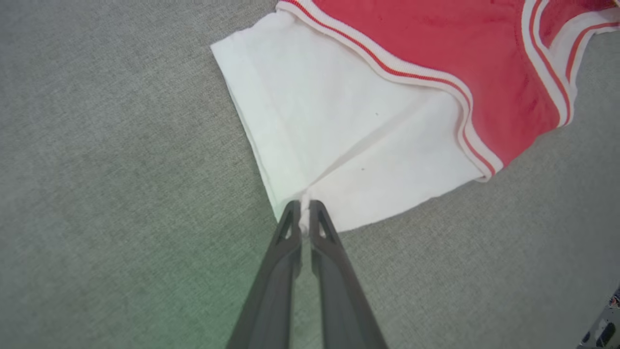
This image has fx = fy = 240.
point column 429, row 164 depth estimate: 13cm
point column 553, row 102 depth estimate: 14cm
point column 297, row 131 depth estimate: 13cm
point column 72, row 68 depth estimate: 14cm
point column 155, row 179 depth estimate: 13cm
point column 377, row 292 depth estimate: 13cm
